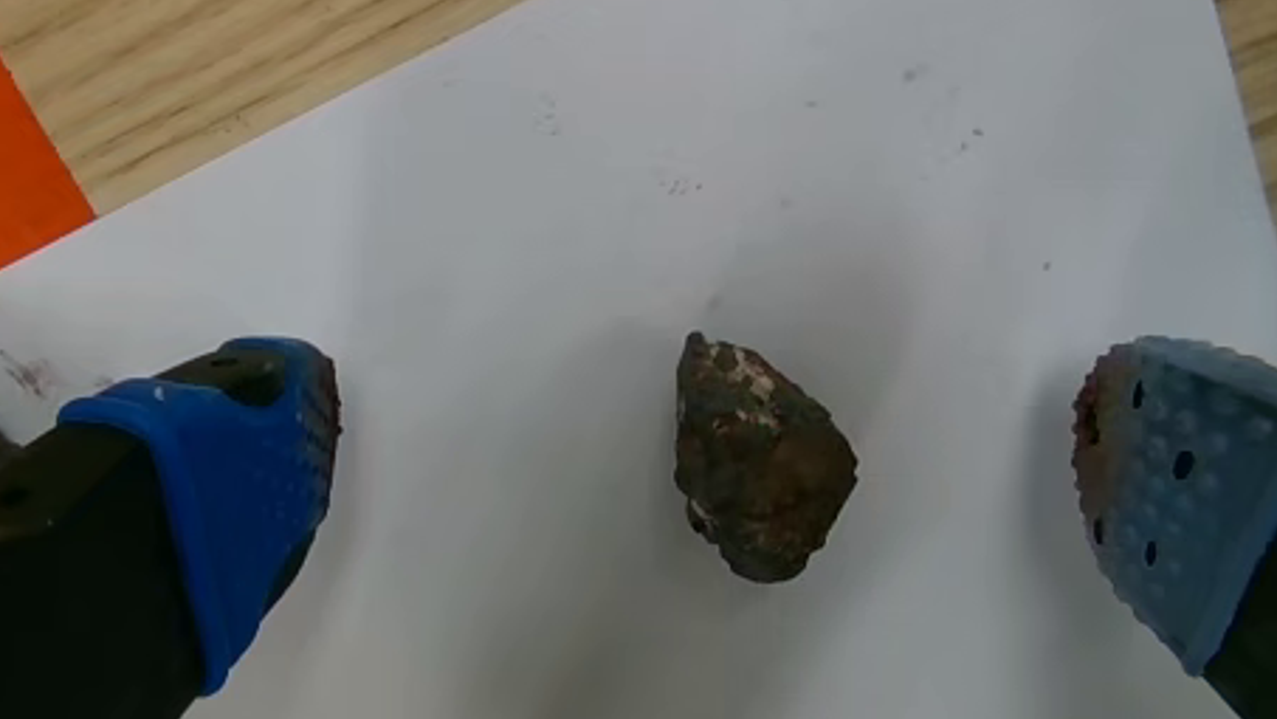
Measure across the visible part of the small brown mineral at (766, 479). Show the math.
True span ≈ 2.0 cm
Opposite edges: (677, 409), (828, 528)
Span in the image = √((828 - 677)² + (528 - 409)²) = 192 px
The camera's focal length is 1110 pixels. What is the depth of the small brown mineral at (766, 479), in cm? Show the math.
Depth = focal length × true span / span in the image = 1110 × 2.0 / 192 = 11.6 cm
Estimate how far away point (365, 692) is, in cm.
14.0
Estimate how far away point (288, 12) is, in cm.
11.5
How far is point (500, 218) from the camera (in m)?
0.122
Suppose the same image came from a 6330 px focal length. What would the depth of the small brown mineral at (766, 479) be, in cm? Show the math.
Depth = focal length × true span / span in the image = 6330 × 2.0 / 192 = 65.9 cm
